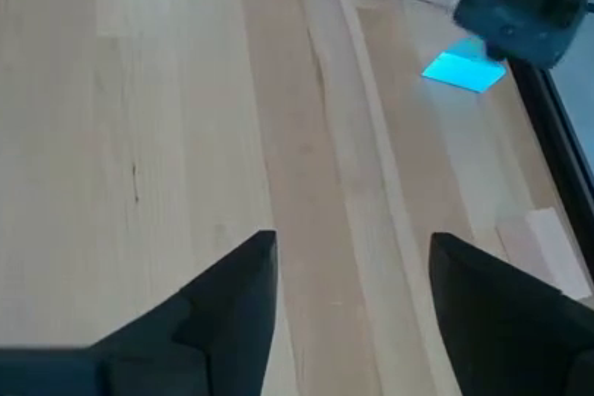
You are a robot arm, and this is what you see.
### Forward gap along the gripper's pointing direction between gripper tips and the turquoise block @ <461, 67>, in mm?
Around 273 mm forward.

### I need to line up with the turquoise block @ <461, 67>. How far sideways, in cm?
Close to 10.7 cm to the right.

